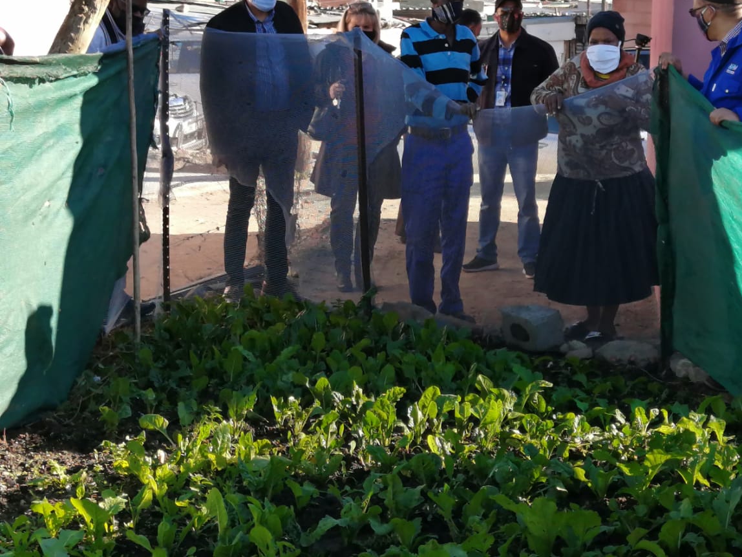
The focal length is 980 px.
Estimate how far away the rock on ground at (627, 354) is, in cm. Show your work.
Endpoints: (595, 349), (659, 356)
Actual size ≈ 35.4 cm
Apparent size = sqrt((659 - 595)^2 + (356 - 349)^2) = 64 px
Distance = focal length * actual size / apparent size = 980 * 35.4 / 64 = 542.1 cm
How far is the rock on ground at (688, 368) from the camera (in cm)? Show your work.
Endpoints: (669, 362), (709, 380)
Actual size ≈ 23.4 cm
Apparent size = sqrt((709 - 669)^2 + (380 - 362)^2) = 44 px
Distance = focal length * actual size / apparent size = 980 * 23.4 / 44 = 521.2 cm
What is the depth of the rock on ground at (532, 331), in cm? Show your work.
Endpoints: (500, 328), (564, 328)
Actual size ≈ 36.2 cm
Apparent size = 564 - 500 = 64 px
Distance = focal length * actual size / apparent size = 980 * 36.2 / 64 = 554.3 cm
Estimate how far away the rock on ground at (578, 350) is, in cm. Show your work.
Endpoints: (559, 349), (593, 354)
Actual size ≈ 19.1 cm
Apparent size = sqrt((593 - 559)^2 + (354 - 349)^2) = 34 px
Distance = focal length * actual size / apparent size = 980 * 19.1 / 34 = 550.5 cm
